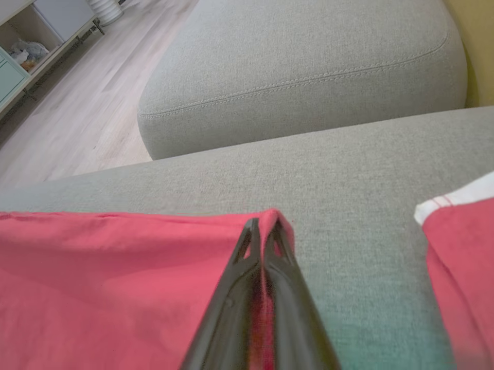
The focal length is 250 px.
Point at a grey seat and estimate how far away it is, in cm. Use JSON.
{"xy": [278, 68], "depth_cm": 36.1}
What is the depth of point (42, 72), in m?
2.126
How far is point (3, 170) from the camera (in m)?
1.379
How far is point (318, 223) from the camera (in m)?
0.175
